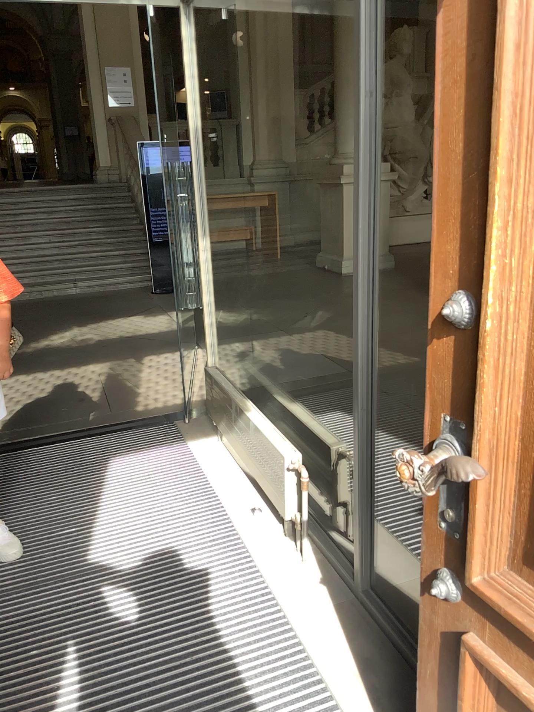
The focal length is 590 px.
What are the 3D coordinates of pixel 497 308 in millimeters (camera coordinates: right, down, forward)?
(333, -57, 849)

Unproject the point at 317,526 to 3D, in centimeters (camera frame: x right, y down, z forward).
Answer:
(21, 73, 242)

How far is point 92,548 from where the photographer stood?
2.41 meters

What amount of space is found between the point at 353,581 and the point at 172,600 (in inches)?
25.3

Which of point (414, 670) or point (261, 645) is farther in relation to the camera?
point (261, 645)

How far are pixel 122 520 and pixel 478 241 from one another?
7.13ft

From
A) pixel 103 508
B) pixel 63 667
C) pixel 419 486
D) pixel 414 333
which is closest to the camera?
pixel 419 486

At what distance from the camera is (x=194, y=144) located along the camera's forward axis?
320 centimetres

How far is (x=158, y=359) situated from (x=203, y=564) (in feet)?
8.83

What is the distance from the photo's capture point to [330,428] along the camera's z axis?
3.34m

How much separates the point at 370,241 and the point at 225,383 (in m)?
1.45

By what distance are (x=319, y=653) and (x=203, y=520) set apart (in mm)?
888

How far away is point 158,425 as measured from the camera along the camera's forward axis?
3.59 m

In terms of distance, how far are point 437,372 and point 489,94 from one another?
1.49ft

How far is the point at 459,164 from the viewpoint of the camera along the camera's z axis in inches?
35.0

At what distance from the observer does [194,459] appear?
314 cm

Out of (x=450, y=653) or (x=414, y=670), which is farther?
(x=414, y=670)

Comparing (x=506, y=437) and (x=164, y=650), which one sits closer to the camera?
(x=506, y=437)

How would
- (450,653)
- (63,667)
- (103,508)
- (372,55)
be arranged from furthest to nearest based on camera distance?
(103,508) → (63,667) → (372,55) → (450,653)

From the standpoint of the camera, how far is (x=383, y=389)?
12.9 feet

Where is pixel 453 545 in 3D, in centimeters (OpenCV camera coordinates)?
(34, 36, 108)

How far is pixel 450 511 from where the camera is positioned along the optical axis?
1060 mm

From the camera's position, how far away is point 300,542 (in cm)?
236
